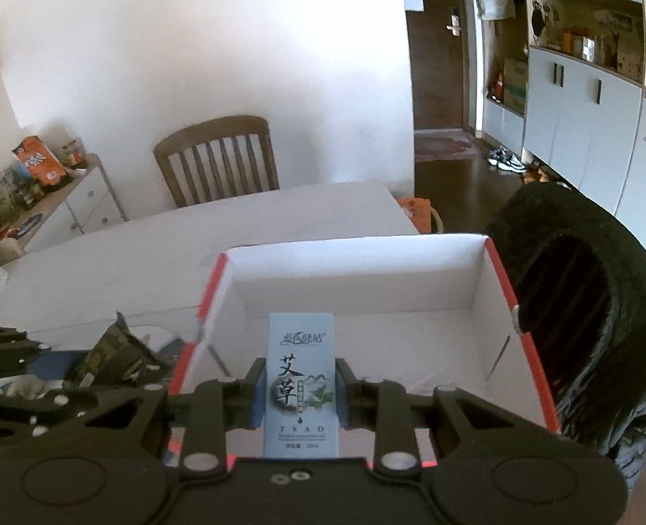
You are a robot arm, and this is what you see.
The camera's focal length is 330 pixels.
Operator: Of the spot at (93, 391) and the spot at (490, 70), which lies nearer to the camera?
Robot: The spot at (93, 391) is nearer the lens.
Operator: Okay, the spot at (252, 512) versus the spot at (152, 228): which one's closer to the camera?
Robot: It's the spot at (252, 512).
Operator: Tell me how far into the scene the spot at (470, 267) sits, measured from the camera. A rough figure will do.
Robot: Somewhere near 34cm.
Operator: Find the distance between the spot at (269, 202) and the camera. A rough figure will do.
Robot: Close to 63cm.
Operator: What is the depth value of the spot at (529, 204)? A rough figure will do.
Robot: The depth is 57cm.
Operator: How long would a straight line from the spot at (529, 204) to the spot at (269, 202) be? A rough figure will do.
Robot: Looks like 51cm.
